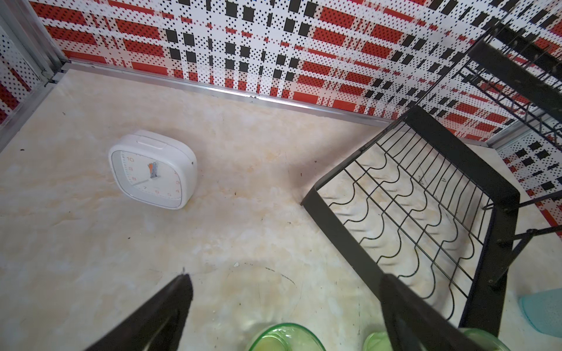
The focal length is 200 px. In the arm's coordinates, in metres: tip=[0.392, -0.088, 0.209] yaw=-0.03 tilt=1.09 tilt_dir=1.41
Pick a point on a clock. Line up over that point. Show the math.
Clock: pixel (153, 162)
Where the gripper would land: (243, 309)
Gap right in the image ≈ -0.127 m
Gap up in the image ≈ 0.132 m
Image right, in the arm's axes = (cos(yaw), sin(yaw)) = (cos(-0.03), sin(-0.03)) = (1.000, -0.030)
Image up, in the arm's axes = (-sin(yaw), cos(yaw)) = (0.030, 1.000)
Move = gap right * image right + gap up * image up = -0.127 * (1.000, -0.030) + 0.132 * (0.030, 1.000) = (-0.123, 0.136) m
Target = tip + move = (0.392, -0.088) + (-0.123, 0.136) = (0.269, 0.048) m
Length of the move = sqrt((-0.123)^2 + 0.136^2) = 0.183 m
Lined up to begin with (within 0.02 m)? 0.183 >= 0.02, so no
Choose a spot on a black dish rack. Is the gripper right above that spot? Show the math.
Black dish rack: pixel (414, 208)
Where the gripper would land: (243, 309)
Gap right in the image ≈ 0.328 m
Gap up in the image ≈ 0.163 m
Image right, in the arm's axes = (cos(yaw), sin(yaw)) = (cos(-0.03), sin(-0.03)) = (1.000, -0.030)
Image up, in the arm's axes = (-sin(yaw), cos(yaw)) = (0.030, 1.000)
Move = gap right * image right + gap up * image up = 0.328 * (1.000, -0.030) + 0.163 * (0.030, 1.000) = (0.333, 0.153) m
Target = tip + move = (0.392, -0.088) + (0.333, 0.153) = (0.725, 0.065) m
Length of the move = sqrt(0.333^2 + 0.153^2) = 0.366 m
Lined up (within 0.02 m)? 0.366 >= 0.02, so no
